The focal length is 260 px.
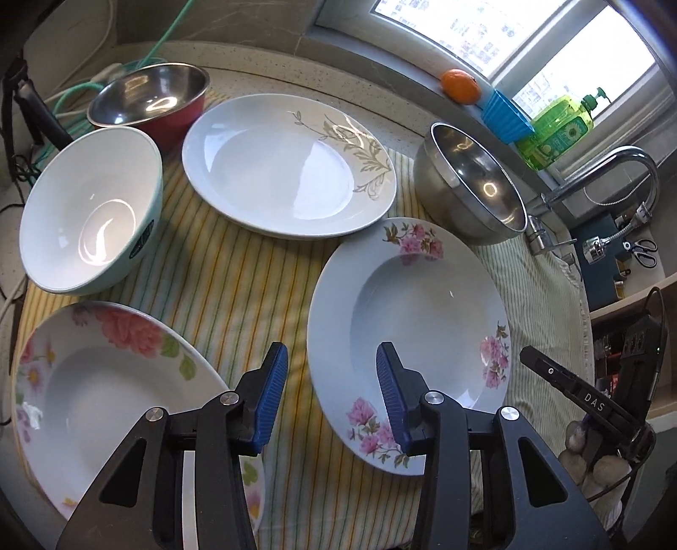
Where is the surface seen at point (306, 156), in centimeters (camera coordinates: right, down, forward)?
(-2.6, -11.7, 22.4)

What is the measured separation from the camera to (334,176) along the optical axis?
22.5 centimetres

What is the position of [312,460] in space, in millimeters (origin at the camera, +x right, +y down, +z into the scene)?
(-14, 119, 143)

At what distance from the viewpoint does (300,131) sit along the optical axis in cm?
23.2

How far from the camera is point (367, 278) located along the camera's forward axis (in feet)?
0.58

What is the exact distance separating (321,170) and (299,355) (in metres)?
0.16

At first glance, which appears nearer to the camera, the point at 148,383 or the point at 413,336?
the point at 148,383

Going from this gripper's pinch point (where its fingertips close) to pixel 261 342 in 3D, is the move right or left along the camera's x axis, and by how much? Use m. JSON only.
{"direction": "left", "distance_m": 0.046}

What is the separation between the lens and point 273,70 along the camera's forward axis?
0.30 m

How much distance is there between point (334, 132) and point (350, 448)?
27.4 cm

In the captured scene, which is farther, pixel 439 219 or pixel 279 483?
pixel 439 219

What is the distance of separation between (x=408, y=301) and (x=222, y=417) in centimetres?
17.6

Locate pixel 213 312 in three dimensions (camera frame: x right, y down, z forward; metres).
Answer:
(-0.077, 0.020, 0.154)

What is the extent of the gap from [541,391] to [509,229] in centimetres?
25.7

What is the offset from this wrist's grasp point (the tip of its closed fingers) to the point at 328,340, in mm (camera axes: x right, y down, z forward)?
(-3, 0, 19)

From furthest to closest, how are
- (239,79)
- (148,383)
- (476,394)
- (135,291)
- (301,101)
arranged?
(239,79), (301,101), (476,394), (135,291), (148,383)

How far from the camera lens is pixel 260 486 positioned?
0.331 ft

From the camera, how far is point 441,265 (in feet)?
0.70

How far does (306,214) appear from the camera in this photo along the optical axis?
0.643 ft

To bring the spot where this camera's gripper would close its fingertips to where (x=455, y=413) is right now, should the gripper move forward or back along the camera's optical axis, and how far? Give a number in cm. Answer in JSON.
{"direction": "back", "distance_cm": 6.7}

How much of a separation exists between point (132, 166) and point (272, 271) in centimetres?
12.2

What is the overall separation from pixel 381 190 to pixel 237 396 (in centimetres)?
19.5

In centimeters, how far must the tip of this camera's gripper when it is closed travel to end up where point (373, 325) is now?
5.9

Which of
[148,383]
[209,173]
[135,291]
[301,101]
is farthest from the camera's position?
[301,101]

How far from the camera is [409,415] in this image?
0.224 feet

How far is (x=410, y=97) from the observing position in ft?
1.10

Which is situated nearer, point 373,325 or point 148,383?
point 148,383
